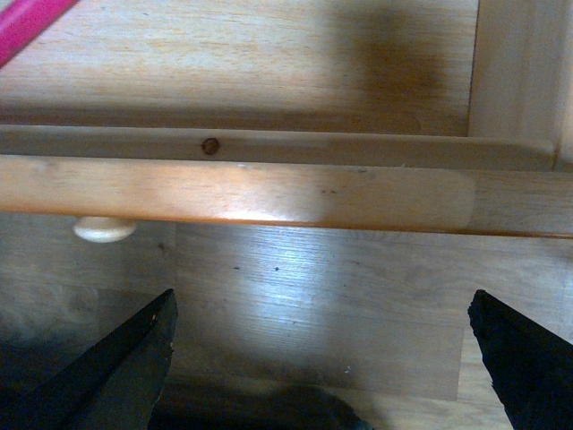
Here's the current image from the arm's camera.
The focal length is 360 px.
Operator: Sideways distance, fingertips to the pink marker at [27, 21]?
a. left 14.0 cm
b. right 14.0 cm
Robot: a
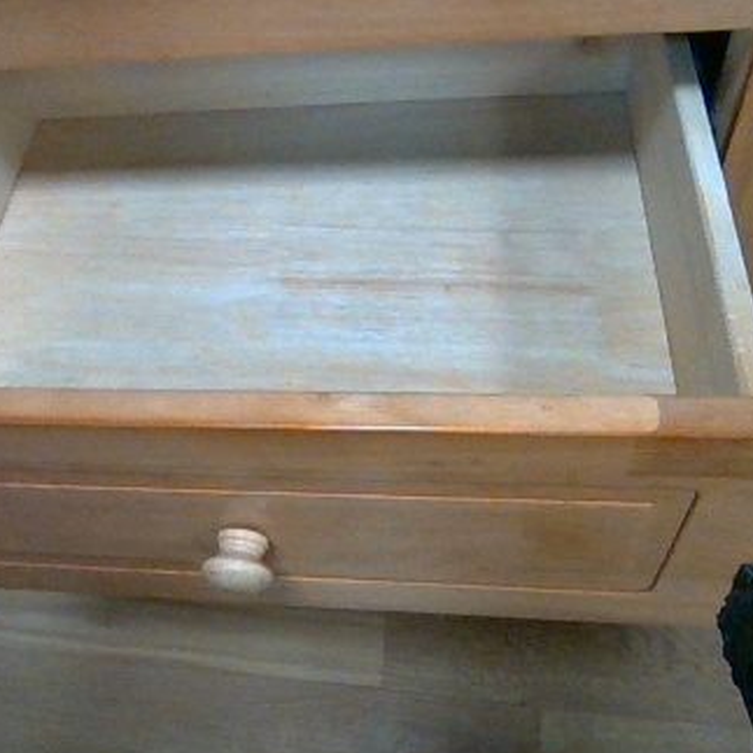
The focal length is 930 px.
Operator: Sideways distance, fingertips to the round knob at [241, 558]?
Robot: Left 1.1 cm.
